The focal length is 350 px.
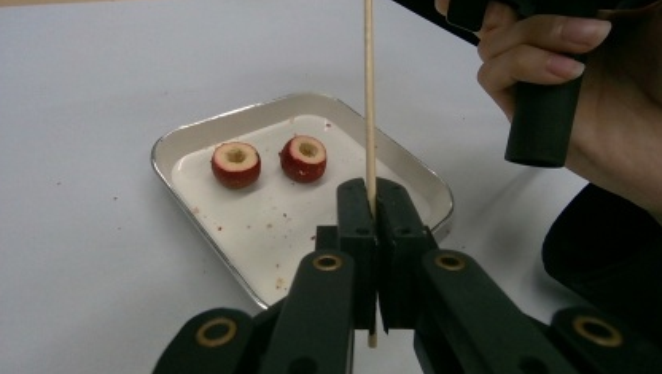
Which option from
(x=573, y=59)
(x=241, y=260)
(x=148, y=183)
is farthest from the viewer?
(x=148, y=183)

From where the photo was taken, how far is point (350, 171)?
0.25 meters

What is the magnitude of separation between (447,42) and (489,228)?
34.5 cm

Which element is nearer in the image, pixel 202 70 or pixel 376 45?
pixel 202 70

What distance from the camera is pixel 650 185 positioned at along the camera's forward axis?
0.14 meters

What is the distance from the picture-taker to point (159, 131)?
0.24 meters

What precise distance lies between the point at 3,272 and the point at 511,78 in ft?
0.79

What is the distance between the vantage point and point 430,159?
0.929 feet

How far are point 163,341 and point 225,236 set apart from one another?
0.06 m

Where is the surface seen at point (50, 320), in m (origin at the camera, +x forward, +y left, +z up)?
(0.146, 0.119, -0.057)

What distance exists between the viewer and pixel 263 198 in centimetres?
21.3

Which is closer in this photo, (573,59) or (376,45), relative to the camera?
(573,59)

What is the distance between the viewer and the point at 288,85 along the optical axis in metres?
0.32

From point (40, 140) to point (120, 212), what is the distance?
0.08m

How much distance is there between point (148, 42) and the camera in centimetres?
31.7

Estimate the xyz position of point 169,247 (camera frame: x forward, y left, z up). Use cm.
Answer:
(18.0, 8.4, -3.2)

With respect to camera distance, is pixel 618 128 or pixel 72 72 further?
pixel 72 72

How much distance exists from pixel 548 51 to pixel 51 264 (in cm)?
23.6

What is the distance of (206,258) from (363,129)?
15.0cm

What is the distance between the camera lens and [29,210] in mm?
179

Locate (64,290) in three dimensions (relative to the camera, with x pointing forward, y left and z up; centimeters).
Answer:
(15.5, 12.0, -4.7)

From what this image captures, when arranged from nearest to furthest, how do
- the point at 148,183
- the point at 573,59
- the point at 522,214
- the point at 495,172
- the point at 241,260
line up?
the point at 573,59 → the point at 241,260 → the point at 148,183 → the point at 522,214 → the point at 495,172

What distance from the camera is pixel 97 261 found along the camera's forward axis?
16.7 centimetres
